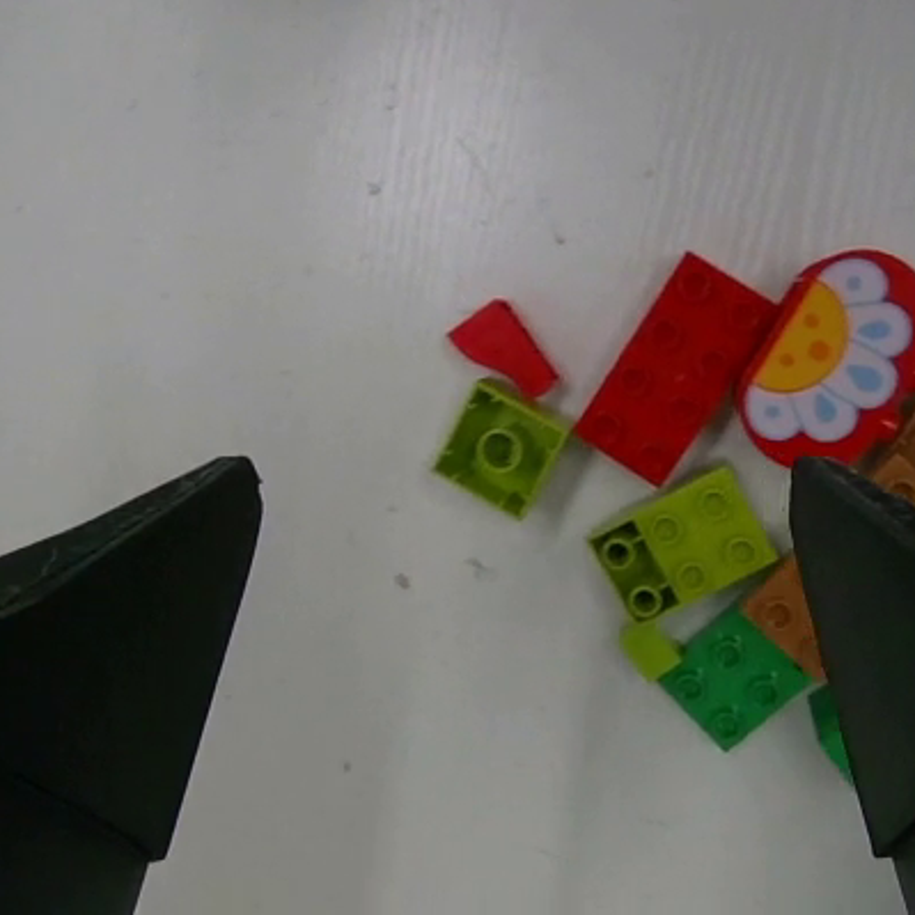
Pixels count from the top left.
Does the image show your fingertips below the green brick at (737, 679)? nope
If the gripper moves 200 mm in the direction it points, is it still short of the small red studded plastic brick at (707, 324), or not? nope
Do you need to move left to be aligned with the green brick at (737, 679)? nope
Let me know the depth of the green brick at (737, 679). 272 mm
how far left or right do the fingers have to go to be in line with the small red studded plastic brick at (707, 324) 50 mm to the right
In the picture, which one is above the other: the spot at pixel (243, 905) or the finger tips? the finger tips
